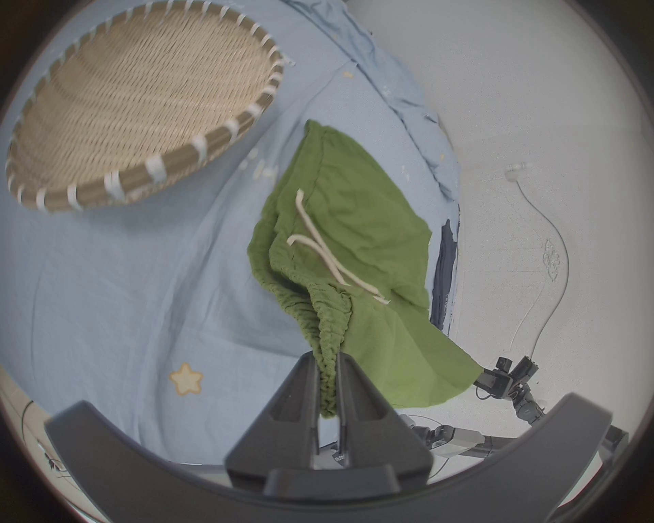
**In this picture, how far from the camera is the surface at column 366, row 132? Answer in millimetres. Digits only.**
330

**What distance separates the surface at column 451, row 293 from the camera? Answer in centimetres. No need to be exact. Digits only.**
80

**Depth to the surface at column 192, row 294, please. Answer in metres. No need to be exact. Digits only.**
0.14

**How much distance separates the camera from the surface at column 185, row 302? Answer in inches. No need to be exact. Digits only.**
5

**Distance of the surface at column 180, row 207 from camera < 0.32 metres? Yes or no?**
yes

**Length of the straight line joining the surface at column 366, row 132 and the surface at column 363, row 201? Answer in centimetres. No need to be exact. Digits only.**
23

